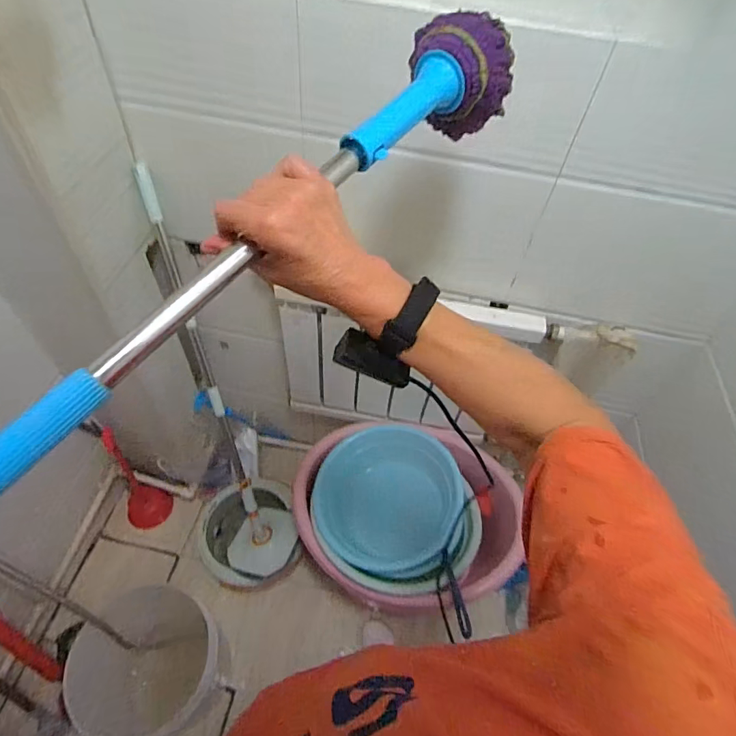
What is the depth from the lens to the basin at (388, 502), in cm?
121.9
